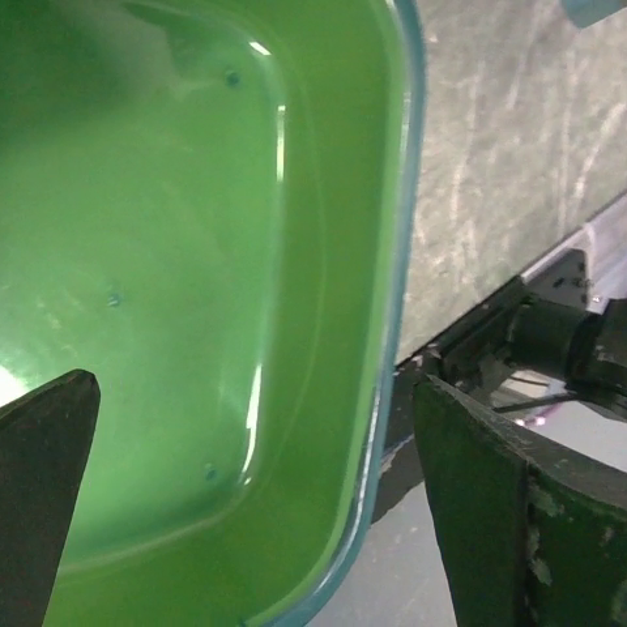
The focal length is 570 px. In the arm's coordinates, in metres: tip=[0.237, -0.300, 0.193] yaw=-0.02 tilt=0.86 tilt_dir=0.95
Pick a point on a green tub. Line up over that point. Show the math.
Green tub: pixel (75, 183)
Going straight down, the gripper lands at: (75, 287)
Error right in the image ~ 0.002 m
Error up in the image ~ 0.053 m
Image right, in the arm's axes = (cos(yaw), sin(yaw)) = (cos(-0.02), sin(-0.02)) = (1.000, -0.020)
Image up, in the arm's axes = (-sin(yaw), cos(yaw)) = (0.020, 1.000)
Move = error right * image right + error up * image up = 0.002 * (1.000, -0.020) + 0.053 * (0.020, 1.000) = (0.003, 0.053) m
Target = tip + move = (0.237, -0.300) + (0.003, 0.053) = (0.240, -0.247) m
Length of the move = sqrt(0.003**2 + 0.053**2) = 0.053 m
Lined up before moving (within 0.02 m)? 0.053 >= 0.02, so no
